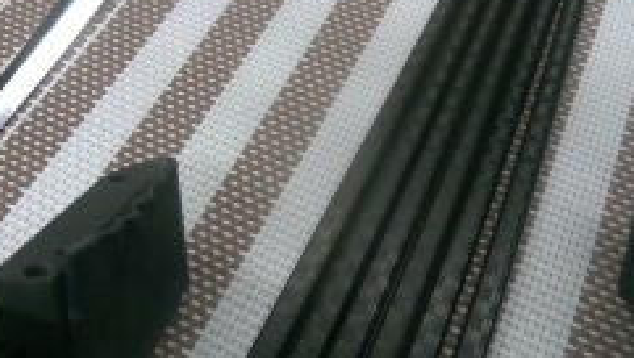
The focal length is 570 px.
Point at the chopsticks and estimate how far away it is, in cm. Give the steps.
Pixel: (453, 190)
Edge pixels: (355, 159), (517, 246)
Size in the image = √((517 - 355)² + (246 - 159)²) = 184 px
True size ≈ 3.4 cm
Distance = focal length · true size / size in the image = 570 · 3.4 / 184 = 10.5 cm
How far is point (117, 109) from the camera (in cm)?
11.9
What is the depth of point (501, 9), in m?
0.129
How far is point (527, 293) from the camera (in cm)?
10.0
